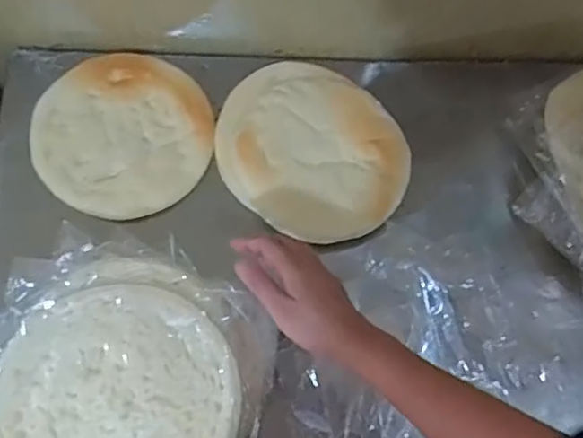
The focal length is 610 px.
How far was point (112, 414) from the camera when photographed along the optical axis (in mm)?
503

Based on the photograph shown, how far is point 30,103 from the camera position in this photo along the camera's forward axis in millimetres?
700

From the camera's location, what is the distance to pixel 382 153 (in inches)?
27.15

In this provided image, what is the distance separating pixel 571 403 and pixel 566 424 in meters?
0.023

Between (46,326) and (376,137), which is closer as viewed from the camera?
(46,326)

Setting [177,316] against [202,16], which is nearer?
[177,316]

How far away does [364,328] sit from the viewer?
46.5cm

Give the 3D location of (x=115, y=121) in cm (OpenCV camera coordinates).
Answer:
(-20.3, -11.2, 69.6)

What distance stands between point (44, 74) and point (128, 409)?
42.7 centimetres

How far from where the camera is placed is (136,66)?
0.716 m

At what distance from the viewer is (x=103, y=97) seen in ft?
2.305

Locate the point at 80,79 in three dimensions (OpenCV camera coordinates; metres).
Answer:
(-0.246, -0.163, 0.706)

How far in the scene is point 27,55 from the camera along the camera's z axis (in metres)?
0.734

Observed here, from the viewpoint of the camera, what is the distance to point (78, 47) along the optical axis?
0.756 metres

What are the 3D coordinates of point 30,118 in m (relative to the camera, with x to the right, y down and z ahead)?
(-0.297, -0.114, 0.691)

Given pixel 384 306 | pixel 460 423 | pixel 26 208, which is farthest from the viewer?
pixel 26 208

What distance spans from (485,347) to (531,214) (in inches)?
6.16

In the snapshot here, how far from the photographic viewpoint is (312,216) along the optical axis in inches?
26.45

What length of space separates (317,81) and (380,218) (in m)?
0.184

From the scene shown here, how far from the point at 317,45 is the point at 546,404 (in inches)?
19.12

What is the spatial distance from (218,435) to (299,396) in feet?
0.334

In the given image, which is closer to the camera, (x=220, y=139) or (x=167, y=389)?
(x=167, y=389)

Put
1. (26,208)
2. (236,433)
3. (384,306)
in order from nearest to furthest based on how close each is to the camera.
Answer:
1. (236,433)
2. (384,306)
3. (26,208)
